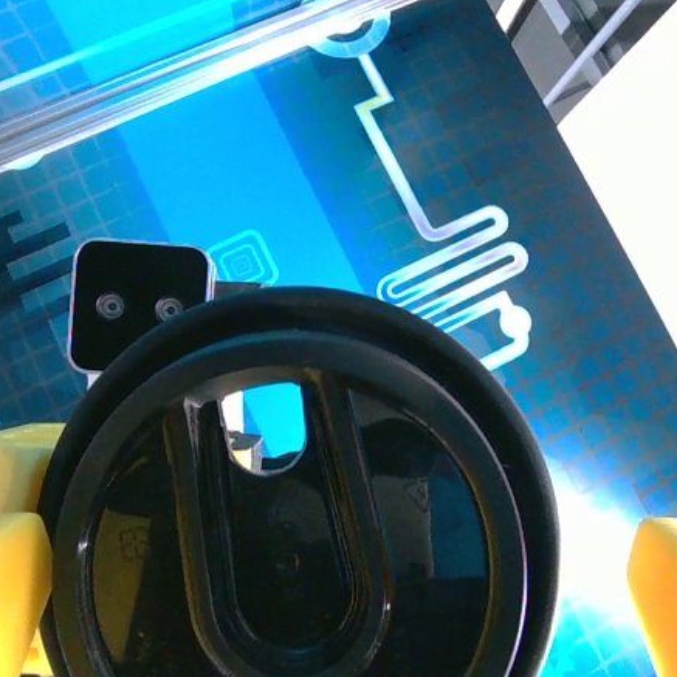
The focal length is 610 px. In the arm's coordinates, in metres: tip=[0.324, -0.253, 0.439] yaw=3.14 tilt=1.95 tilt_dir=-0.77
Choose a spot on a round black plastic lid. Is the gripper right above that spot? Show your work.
Round black plastic lid: pixel (298, 496)
Spot straight below the gripper: (336, 546)
Error right in the image ≈ -0.009 m
Error up in the image ≈ -0.001 m
Image right, in the arm's axes = (cos(yaw), sin(yaw)) = (cos(3.14), sin(3.14)) = (-1.000, 0.002)
Image up, in the arm's axes = (-sin(yaw), cos(yaw)) = (-0.002, -1.000)
Move = error right · image right + error up · image up = -0.009 · (-1.000, 0.002) + (-0.001) · (-0.002, -1.000) = (0.009, 0.001) m
New position = tip + move = (0.324, -0.253) + (0.009, 0.001) = (0.333, -0.252) m
Distance to move = √(0.009² + 0.001²) = 0.009 m
Lined up (within 0.02 m)? 0.009 < 0.02, so yes
